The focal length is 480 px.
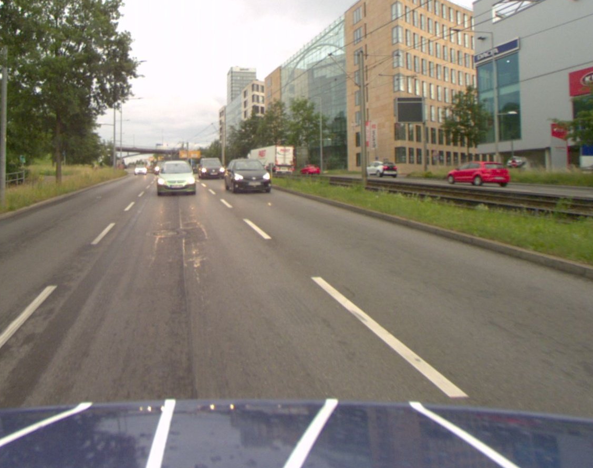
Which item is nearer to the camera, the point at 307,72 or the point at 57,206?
the point at 57,206

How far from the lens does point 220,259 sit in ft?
26.4

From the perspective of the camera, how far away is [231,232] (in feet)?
35.5

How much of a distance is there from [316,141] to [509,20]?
3030cm

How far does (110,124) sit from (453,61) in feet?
203

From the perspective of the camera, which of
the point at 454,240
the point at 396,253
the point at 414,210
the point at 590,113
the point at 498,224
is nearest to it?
the point at 396,253

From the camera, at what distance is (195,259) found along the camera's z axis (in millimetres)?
7944

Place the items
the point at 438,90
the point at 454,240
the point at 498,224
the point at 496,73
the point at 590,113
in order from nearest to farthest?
the point at 454,240 < the point at 498,224 < the point at 590,113 < the point at 496,73 < the point at 438,90

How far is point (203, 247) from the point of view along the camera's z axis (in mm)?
9045

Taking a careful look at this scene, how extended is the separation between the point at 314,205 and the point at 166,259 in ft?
30.0

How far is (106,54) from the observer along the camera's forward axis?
22746mm

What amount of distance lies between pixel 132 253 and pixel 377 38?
75153 millimetres

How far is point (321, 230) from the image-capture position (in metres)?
11.3

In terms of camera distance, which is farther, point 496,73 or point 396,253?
point 496,73

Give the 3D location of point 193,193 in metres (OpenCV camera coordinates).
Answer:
(-4.80, -1.76, 21.52)

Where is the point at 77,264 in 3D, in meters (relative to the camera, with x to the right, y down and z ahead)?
(-3.54, 0.56, 7.31)

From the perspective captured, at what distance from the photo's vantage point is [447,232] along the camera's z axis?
1025cm

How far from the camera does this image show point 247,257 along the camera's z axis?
816cm

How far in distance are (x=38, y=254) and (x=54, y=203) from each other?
9.97 meters

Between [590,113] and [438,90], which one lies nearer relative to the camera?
[590,113]

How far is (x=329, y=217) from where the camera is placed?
13.3 metres

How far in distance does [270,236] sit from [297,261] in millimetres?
2314

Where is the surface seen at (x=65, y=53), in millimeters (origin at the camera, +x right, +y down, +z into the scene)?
(-12276, -9537, 22573)
